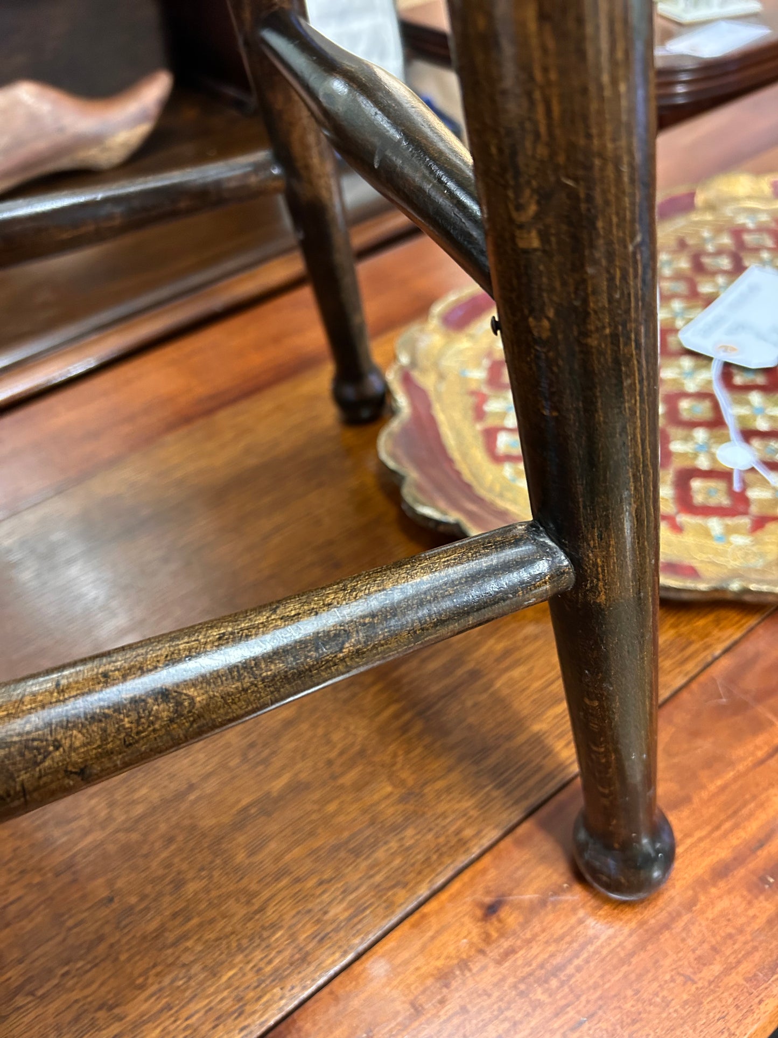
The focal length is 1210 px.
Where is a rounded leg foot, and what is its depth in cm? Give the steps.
Pixel: (625, 861)
Endpoints: (576, 861), (673, 861)
Span in the image = 673 - 576 = 97 px
True span ≈ 3.8 cm
Distance from the camera = focal length * true span / span in the image = 1210 * 3.8 / 97 = 47.4 cm
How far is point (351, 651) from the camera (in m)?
0.375
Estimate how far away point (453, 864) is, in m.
0.496
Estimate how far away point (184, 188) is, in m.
0.622
